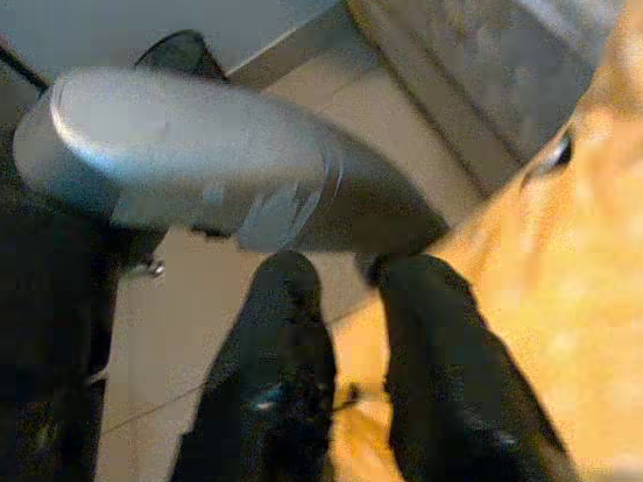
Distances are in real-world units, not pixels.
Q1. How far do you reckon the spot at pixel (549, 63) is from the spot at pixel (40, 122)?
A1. That's roughly 34.2 cm.

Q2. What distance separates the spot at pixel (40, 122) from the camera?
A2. 21.7 cm or so.

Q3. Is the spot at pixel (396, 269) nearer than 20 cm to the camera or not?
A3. Yes

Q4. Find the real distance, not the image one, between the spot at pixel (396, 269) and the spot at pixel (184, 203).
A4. 17.8 cm

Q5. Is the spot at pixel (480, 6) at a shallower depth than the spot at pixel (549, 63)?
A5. No

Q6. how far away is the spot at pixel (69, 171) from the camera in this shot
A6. Roughly 21.7 cm from the viewpoint.

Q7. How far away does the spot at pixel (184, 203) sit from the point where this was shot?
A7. The camera is 24.4 cm from the spot at pixel (184, 203).

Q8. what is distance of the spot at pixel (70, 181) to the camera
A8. Roughly 22.0 cm.

